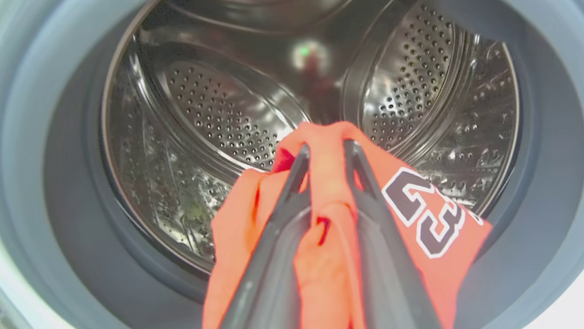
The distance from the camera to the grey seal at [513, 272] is 23.0 centimetres.
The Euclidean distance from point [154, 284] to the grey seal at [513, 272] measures 26.4 centimetres.
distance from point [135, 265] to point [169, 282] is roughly 3.5 centimetres
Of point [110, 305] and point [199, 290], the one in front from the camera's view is point [110, 305].
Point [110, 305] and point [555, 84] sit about 28.8 centimetres from each other.
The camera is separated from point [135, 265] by 24.8 centimetres.
